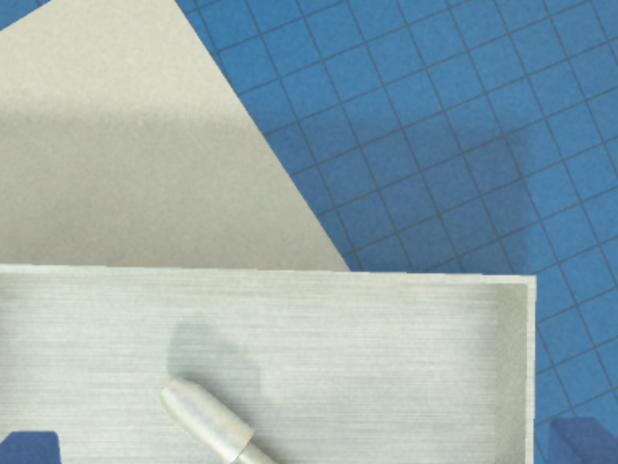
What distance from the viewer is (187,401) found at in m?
0.174

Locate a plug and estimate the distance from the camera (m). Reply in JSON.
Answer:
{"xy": [230, 440], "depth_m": 0.174}

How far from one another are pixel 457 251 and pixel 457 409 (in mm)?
50

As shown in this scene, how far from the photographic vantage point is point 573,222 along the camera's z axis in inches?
7.90

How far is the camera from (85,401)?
185 millimetres

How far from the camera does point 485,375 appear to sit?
0.192 meters

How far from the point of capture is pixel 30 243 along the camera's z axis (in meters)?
0.191

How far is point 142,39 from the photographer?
7.76 inches

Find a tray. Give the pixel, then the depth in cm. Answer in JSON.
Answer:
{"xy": [282, 357], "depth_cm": 18.9}

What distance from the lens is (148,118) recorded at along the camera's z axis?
7.69 inches

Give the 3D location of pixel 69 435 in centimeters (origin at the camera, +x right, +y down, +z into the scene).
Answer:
(-7.3, 6.2, 18.4)

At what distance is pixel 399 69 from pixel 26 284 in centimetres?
13.4

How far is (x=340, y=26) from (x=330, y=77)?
0.055 feet

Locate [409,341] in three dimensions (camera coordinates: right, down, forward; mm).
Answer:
(32, 34, 192)

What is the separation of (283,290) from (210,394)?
0.126 feet

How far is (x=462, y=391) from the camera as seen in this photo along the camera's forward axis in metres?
0.191
